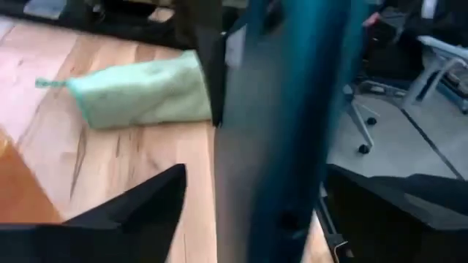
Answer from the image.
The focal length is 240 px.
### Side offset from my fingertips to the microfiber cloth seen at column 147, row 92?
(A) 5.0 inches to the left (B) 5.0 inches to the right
A

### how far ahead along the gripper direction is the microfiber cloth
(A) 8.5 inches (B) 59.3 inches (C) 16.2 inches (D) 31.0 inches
A

